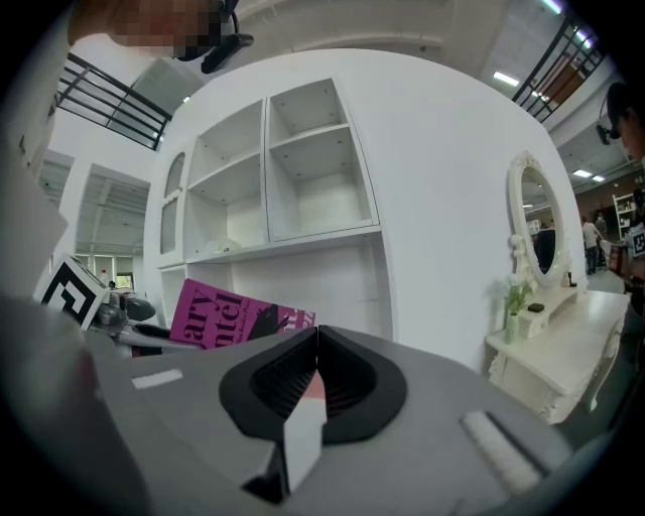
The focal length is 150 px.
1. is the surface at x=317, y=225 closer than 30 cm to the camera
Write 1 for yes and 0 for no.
0
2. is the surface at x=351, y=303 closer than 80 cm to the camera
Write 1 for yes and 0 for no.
1
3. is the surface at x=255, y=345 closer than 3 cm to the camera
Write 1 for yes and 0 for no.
0
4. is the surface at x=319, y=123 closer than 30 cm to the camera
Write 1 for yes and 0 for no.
0
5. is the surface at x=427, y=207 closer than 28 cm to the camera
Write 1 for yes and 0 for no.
0
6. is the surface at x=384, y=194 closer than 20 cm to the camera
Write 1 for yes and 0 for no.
0
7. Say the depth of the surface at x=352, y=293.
Approx. 57 cm.
